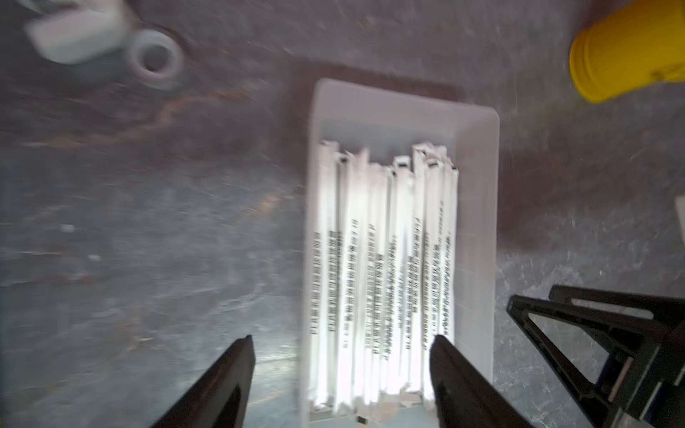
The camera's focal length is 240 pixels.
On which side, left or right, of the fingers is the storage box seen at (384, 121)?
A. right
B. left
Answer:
A.
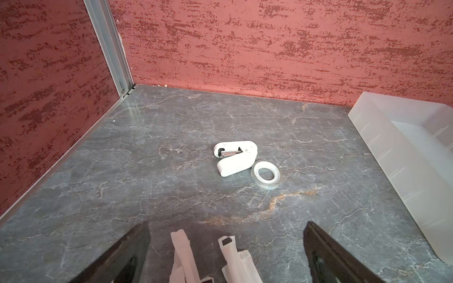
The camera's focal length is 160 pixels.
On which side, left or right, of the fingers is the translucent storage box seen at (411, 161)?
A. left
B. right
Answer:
B.
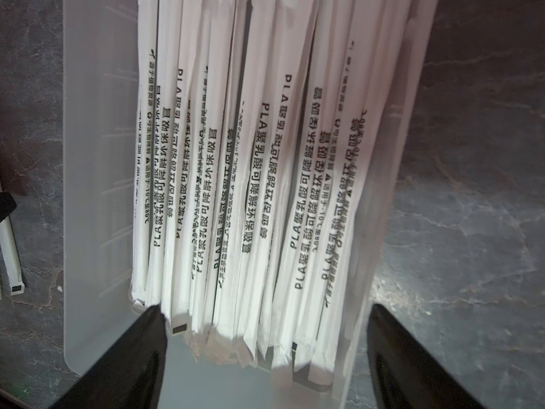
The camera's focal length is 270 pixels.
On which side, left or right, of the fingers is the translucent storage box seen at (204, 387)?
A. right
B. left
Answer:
B.
